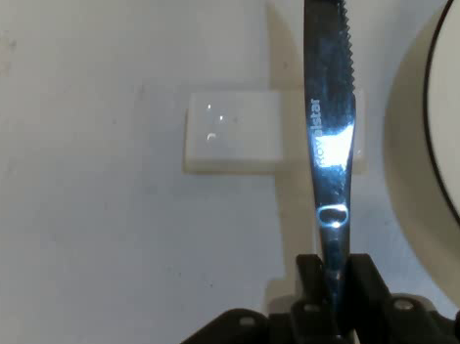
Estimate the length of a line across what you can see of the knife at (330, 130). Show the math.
Real size ≈ 1.3 cm
Endpoints: (307, 132), (353, 129)
Apparent size = √((353 - 307)² + (132 - 129)²) = 46 px
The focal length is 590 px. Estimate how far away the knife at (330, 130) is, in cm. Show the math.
Distance from the camera = focal length × real size / apparent size = 590 × 1.3 / 46 = 16.7 cm
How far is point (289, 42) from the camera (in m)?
0.268
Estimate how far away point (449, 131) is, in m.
0.229
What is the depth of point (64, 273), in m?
0.255
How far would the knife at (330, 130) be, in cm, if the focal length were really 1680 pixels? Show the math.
Distance from the camera = focal length × real size / apparent size = 1680 × 1.3 / 46 = 47.5 cm
